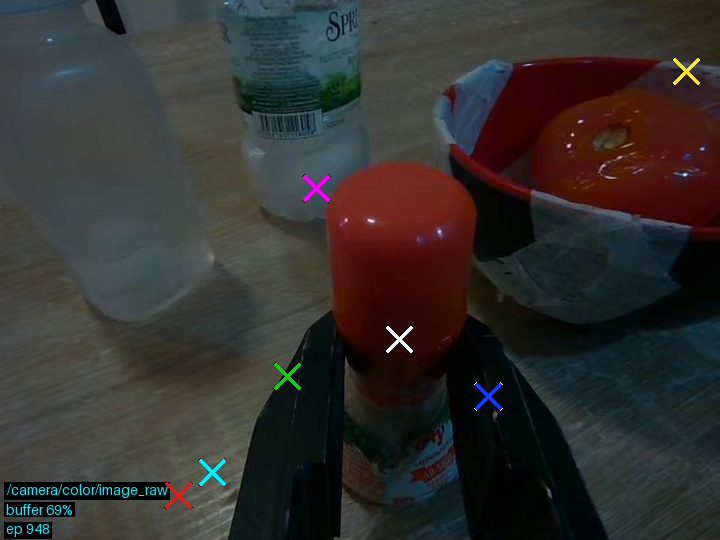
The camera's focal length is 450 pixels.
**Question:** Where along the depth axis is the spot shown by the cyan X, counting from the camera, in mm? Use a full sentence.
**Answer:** From the look of it, the spot shown by the cyan X is 140 mm from the camera.

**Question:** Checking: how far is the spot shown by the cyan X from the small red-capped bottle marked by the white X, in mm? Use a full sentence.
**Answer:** The real-world distance between the spot shown by the cyan X and the small red-capped bottle marked by the white X is approximately 96 mm.

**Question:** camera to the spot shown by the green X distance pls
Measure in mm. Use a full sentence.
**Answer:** From the viewpoint of this photo, the spot shown by the green X is 78 mm away.

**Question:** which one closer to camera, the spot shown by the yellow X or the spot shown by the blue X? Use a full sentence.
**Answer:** Checking the spot shown by the yellow X against the spot shown by the blue X, the one with less depth is the spot shown by the blue X.

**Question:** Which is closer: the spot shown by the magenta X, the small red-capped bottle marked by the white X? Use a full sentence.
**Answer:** From the camera's viewpoint, the closer of the spot shown by the magenta X and the small red-capped bottle marked by the white X is the small red-capped bottle marked by the white X.

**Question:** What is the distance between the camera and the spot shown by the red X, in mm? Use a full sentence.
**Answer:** The image puts the spot shown by the red X at a depth of 136 mm.

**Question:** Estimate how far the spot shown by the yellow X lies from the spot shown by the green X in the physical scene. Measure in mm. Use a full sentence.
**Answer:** distance from the spot shown by the green X to the spot shown by the yellow X is roughly 200 mm

